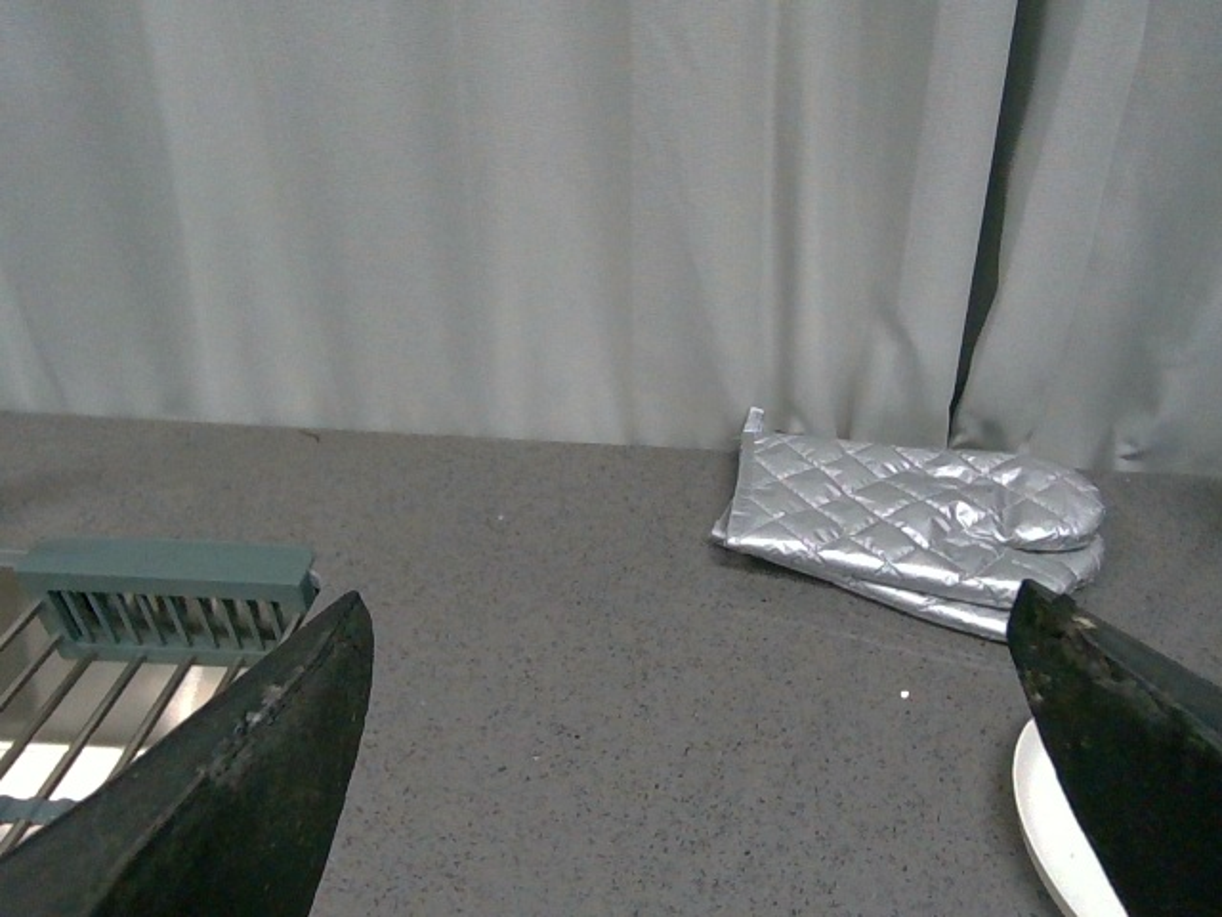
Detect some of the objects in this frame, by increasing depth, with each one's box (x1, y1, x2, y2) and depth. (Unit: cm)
- green dish rack: [0, 539, 319, 854]; 49.0 cm
- silver quilted oven mitt: [714, 409, 1104, 640]; 51.4 cm
- gray curtain: [0, 0, 1222, 472]; 55.7 cm

